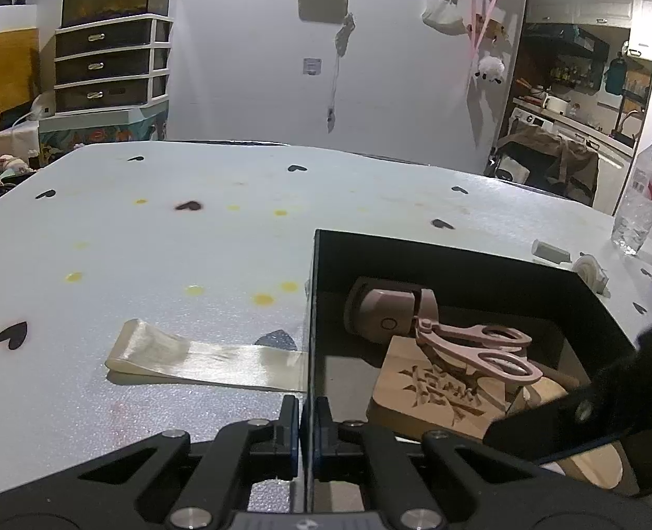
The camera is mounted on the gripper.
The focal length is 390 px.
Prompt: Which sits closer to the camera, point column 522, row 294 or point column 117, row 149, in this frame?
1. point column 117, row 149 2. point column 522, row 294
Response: 2. point column 522, row 294

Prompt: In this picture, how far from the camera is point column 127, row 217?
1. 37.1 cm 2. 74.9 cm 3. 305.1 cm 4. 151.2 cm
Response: 1. 37.1 cm

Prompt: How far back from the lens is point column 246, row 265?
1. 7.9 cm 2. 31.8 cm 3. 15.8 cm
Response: 2. 31.8 cm

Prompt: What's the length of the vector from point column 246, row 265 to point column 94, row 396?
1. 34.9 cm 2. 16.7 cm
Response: 2. 16.7 cm

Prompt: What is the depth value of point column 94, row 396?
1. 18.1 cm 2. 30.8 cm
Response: 1. 18.1 cm

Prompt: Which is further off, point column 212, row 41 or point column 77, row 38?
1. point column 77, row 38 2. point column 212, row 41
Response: 2. point column 212, row 41

